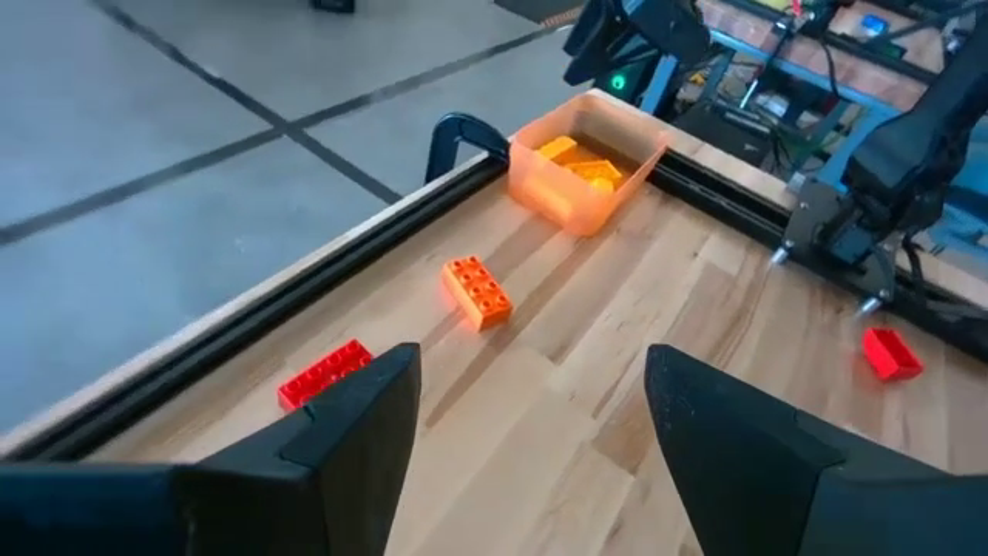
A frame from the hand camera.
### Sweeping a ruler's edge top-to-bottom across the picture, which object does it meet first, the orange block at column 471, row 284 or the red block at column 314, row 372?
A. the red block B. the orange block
B

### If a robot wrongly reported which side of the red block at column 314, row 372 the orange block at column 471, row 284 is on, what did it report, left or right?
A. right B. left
B

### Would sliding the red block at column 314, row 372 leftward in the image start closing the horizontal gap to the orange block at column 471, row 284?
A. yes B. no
B

